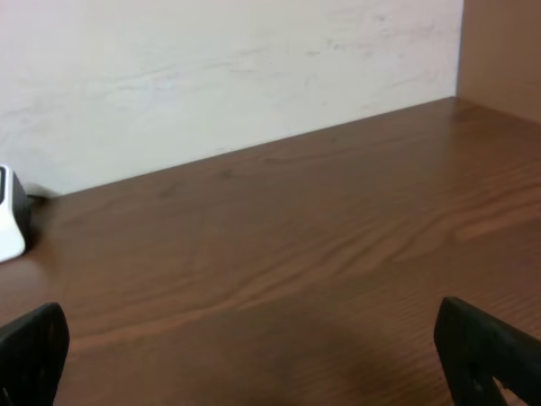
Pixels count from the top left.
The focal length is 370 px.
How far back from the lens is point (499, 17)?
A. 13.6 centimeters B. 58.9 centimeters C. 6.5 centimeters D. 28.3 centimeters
B.
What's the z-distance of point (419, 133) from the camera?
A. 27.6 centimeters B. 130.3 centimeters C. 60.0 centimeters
C.
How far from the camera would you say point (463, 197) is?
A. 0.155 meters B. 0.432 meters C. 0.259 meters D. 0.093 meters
B.
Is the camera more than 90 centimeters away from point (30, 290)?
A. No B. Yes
A.
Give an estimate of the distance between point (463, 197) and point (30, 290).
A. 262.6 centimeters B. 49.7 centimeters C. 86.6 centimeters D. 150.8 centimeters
B.
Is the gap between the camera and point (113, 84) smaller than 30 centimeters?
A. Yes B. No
B.
